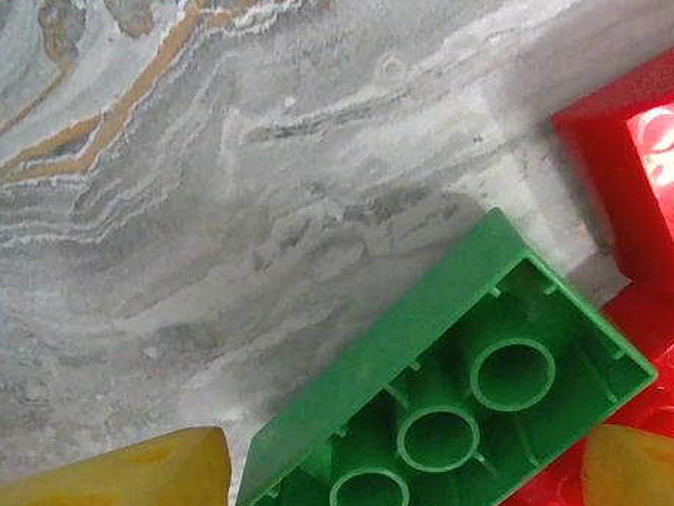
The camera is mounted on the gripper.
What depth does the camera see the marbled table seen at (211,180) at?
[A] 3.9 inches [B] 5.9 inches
[A] 3.9 inches
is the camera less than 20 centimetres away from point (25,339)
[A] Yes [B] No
[A] Yes
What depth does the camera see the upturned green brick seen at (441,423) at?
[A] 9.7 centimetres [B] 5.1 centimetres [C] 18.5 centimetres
[A] 9.7 centimetres
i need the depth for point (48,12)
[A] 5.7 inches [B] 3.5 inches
[B] 3.5 inches
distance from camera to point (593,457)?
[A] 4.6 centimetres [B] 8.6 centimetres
[B] 8.6 centimetres
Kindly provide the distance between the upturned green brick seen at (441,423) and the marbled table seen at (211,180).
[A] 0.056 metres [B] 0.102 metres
[A] 0.056 metres
